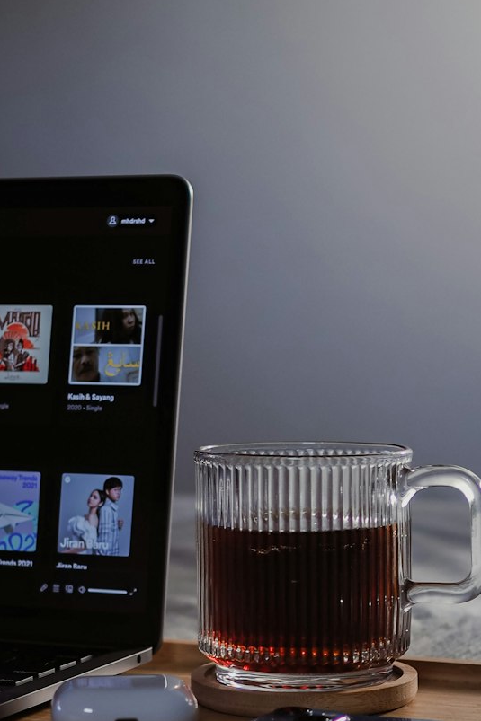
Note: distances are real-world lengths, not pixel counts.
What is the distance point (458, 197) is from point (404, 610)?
1.76m

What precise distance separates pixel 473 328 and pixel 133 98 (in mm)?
793

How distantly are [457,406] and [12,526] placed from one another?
5.51ft

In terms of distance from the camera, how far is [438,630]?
1020mm

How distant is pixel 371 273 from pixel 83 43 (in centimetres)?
72

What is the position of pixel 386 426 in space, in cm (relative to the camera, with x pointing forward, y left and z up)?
(245, -28, -13)

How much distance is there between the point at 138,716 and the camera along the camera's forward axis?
24.4 inches

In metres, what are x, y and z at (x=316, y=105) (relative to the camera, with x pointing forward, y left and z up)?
(2.47, -0.15, 0.49)

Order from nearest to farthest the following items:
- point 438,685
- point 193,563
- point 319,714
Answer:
point 319,714
point 438,685
point 193,563

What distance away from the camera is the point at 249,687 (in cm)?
71

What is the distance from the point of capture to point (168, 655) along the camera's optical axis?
0.90 metres

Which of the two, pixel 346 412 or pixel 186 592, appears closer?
pixel 186 592

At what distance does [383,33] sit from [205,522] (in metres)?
1.85

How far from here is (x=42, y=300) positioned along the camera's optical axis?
85 cm

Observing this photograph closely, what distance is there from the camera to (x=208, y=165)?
2.52m

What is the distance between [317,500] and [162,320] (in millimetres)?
179

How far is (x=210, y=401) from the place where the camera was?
8.33ft

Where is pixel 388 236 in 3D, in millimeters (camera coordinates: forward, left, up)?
(2451, -282, 235)

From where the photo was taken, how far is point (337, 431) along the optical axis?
2.46 meters

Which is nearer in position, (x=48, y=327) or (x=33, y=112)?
(x=48, y=327)

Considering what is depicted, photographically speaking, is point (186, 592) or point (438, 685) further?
point (186, 592)

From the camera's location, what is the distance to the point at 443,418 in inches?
95.5

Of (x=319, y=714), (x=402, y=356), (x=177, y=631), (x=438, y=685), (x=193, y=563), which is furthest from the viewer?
(x=402, y=356)
